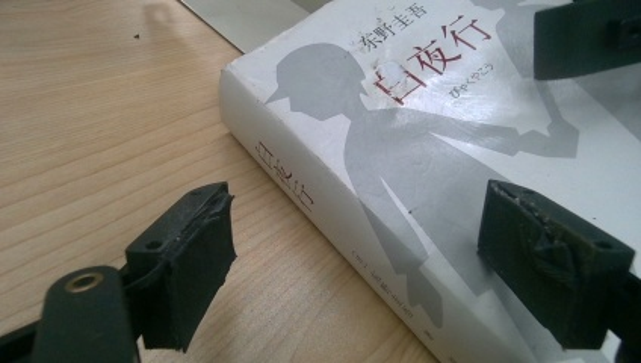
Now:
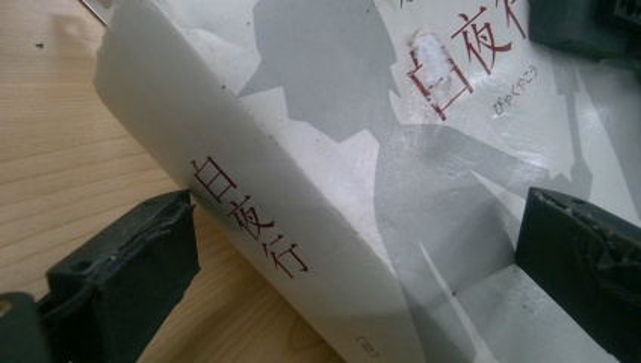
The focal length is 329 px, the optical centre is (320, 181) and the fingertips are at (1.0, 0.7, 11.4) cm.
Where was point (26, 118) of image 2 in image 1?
[136, 103]
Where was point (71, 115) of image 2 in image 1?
[168, 94]
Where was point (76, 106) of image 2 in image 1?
[170, 85]
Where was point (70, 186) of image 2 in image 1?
[174, 157]
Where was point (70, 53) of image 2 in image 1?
[160, 38]
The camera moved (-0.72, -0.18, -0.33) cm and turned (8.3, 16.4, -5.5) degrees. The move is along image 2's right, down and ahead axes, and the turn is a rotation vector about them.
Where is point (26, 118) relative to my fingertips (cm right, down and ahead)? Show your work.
Match in image 1: (136, 103)
Lens distortion: small
With the camera's turn undone = (136, 103) rotated by (-8.3, -16.4, 5.5) degrees = (2, 114)
Parallax in x = 2 - 26 = -24 px
Pixels from centre = 2 - 320 = -318 px
Depth = (focal length * move right - pixels from centre * move ahead) / parallax = (329 * (-0.72) - (-318) * (-0.33)) / (-24) = (-236.88 - 104.94) / (-24) = -341.82 / (-24) = 14.2 cm
Right of the camera = (x - centre x) * depth / focal length = (26 - 320) * 14.2 / 329 = -12.7 cm
Down from the camera = (y - centre y) * depth / focal length = (118 - 181) * 14.2 / 329 = -2.7 cm
Offset = (right, down, depth) - fingertips = (-12.7, -2.7, 14.2) - (1.0, 0.7, 11.4) = (-13.7, -3.4, 2.8) cm
Between the fingers? no
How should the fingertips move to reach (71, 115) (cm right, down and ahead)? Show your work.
Match in image 1: (168, 94)
Lens distortion: small
With the camera's turn undone = (168, 94) rotated by (-8.3, -16.4, 5.5) degrees = (50, 111)
Parallax in x = 50 - 71 = -21 px
Pixels from centre = 50 - 320 = -270 px
Depth = (focal length * move right - pixels from centre * move ahead) / parallax = (329 * (-0.72) - (-270) * (-0.33)) / (-21) = (-236.88 - 89.1) / (-21) = -325.98 / (-21) = 15.5 cm
Right of the camera ≈ -11.9 cm
Down from the camera ≈ -3.1 cm
Offset = (right, down, depth) - fingertips = (-11.9, -3.1, 15.5) - (1.0, 0.7, 11.4) = (-12.9, -3.8, 4.1) cm
Between the fingers? no
